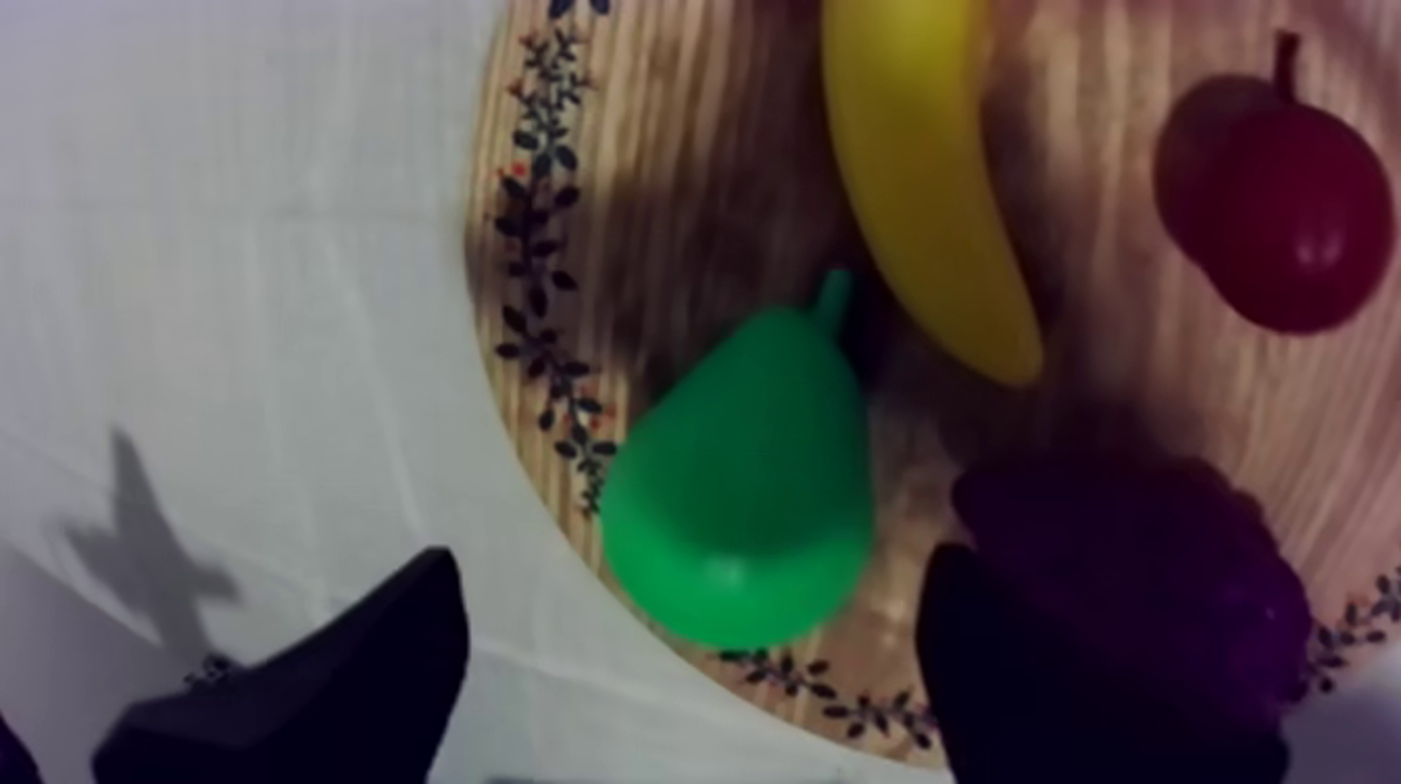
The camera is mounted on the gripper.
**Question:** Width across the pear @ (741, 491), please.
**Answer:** My estimate is 0.063 metres.

